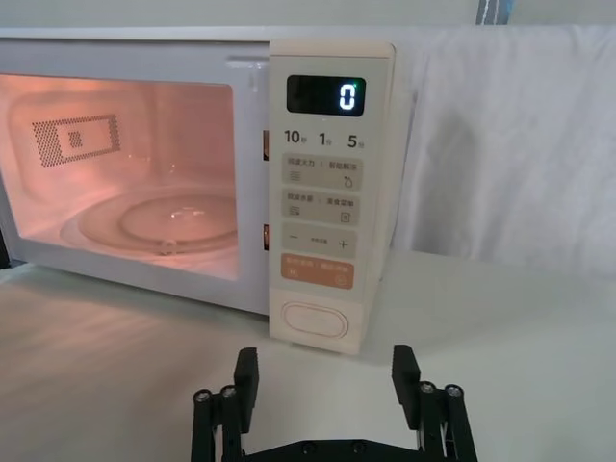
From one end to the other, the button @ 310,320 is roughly 6 cm.
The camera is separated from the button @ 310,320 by 32 cm.
